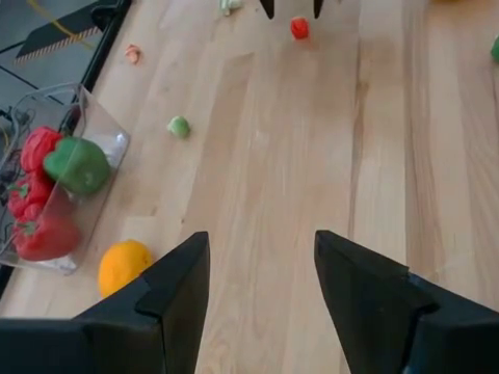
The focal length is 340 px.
Looking at this frame, how far are the fingertips from the orange @ (127, 258), in m?
Answer: approx 0.280 m
